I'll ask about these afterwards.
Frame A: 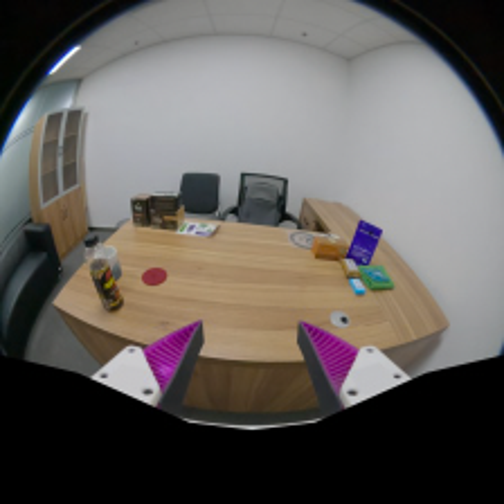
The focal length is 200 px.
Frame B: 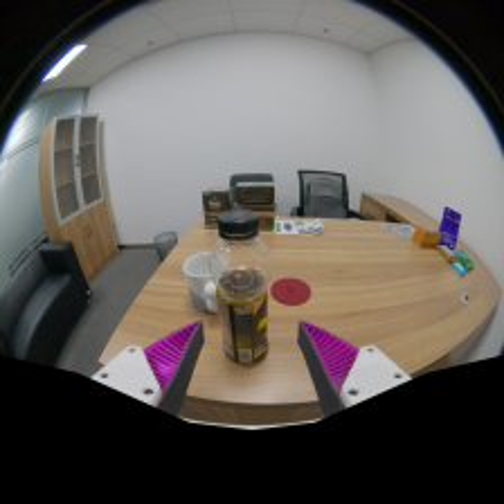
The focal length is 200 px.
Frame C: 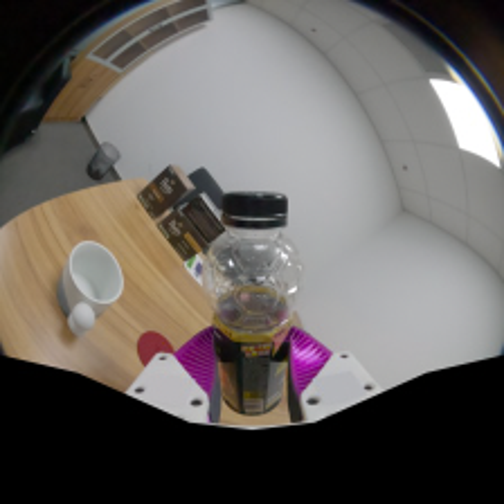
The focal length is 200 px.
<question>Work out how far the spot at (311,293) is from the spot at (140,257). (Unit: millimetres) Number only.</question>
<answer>1862</answer>
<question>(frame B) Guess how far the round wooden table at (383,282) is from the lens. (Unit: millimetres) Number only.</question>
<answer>427</answer>
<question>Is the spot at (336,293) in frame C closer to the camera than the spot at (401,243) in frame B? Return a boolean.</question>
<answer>false</answer>
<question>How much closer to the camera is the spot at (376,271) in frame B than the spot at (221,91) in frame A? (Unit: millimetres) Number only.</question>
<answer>961</answer>
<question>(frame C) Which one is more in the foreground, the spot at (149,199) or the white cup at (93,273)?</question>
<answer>white cup at (93,273)</answer>
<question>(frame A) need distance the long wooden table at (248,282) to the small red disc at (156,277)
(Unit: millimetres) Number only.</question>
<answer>307</answer>
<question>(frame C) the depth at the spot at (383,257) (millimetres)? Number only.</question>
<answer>1678</answer>
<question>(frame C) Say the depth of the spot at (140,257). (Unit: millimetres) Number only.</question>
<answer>404</answer>
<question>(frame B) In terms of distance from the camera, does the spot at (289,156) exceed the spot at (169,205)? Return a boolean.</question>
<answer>false</answer>
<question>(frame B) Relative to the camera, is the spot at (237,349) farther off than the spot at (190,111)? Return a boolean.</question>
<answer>false</answer>
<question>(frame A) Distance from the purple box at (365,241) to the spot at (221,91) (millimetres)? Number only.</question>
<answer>1864</answer>
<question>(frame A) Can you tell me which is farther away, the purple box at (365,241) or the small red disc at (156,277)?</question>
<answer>purple box</answer>
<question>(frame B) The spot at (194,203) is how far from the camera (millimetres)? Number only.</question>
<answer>1930</answer>
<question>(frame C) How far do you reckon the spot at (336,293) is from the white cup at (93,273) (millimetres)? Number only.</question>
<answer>1919</answer>
